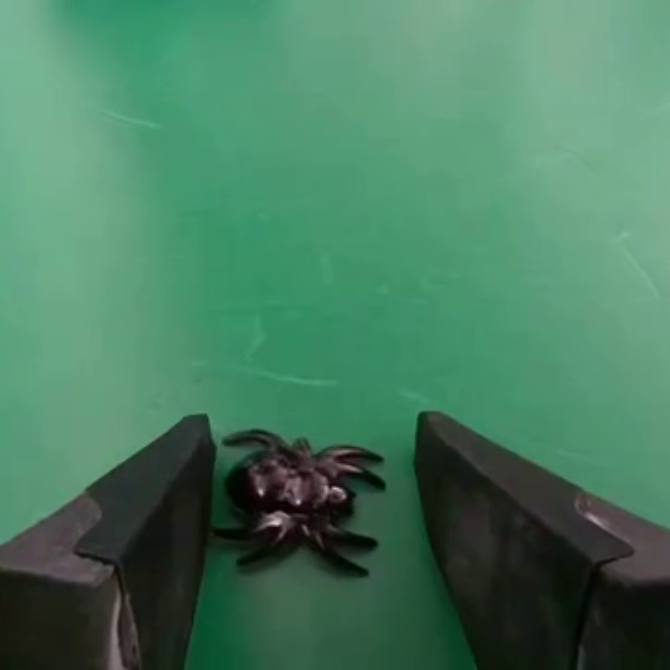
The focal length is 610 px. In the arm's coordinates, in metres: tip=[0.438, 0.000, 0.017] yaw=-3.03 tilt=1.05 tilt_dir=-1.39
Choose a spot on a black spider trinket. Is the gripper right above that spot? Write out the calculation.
Black spider trinket: pixel (294, 501)
Going straight down, the gripper lands at: (313, 446)
Gap right in the image ≈ -0.003 m
Gap up in the image ≈ -0.012 m
Image right, in the arm's axes = (cos(yaw), sin(yaw)) = (cos(-3.03), sin(-3.03)) = (-0.994, -0.111)
Image up, in the arm's axes = (-sin(yaw), cos(yaw)) = (0.111, -0.994)
Move = gap right × image right + gap up × image up = -0.003 × (-0.994, -0.111) + (-0.012) × (0.111, -0.994) = (0.002, 0.012) m
Target = tip + move = (0.438, 0.000) + (0.002, 0.012) = (0.440, 0.012) m
Distance to move = √(0.002² + 0.012²) = 0.012 m
Lined up (within 0.02 m)? 0.012 < 0.02, so yes
